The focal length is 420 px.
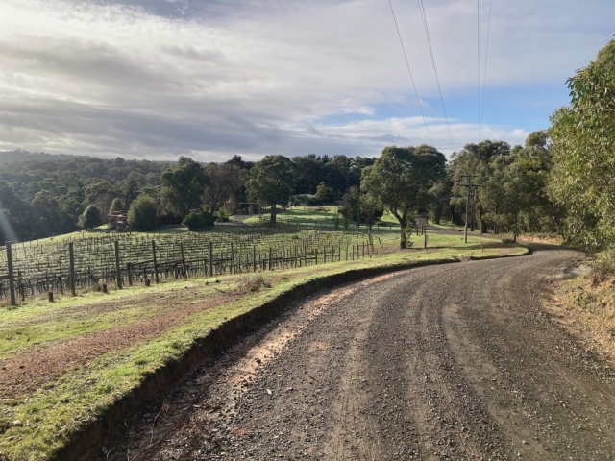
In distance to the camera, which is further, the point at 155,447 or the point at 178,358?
the point at 178,358

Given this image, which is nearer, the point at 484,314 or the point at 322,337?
the point at 322,337

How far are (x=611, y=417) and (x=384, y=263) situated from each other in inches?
636

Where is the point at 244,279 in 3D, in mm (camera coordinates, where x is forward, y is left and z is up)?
(17406, 2630, -2028)

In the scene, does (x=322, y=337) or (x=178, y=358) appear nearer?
(x=178, y=358)

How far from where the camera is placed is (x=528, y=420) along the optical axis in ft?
17.7

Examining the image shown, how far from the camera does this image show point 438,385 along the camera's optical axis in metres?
6.41

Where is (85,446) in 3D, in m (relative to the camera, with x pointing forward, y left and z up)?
(4.47, 2.39, -2.31)

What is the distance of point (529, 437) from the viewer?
5.00 meters

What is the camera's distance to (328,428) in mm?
5133

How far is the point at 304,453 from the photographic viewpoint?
15.2 ft

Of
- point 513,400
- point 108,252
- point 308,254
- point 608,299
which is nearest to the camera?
point 513,400

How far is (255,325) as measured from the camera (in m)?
9.94

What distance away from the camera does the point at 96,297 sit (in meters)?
16.3

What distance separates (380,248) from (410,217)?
14.3 feet

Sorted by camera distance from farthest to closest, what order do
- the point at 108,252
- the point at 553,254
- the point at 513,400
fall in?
the point at 108,252 > the point at 553,254 > the point at 513,400

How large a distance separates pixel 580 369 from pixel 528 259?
794 inches

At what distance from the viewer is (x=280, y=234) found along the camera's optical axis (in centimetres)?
6222

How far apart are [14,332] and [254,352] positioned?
551cm

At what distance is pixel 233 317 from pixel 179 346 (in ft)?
7.23

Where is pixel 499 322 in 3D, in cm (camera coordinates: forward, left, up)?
(1028, -473, -226)

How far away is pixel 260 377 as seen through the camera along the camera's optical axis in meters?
6.72

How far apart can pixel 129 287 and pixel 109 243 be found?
146ft
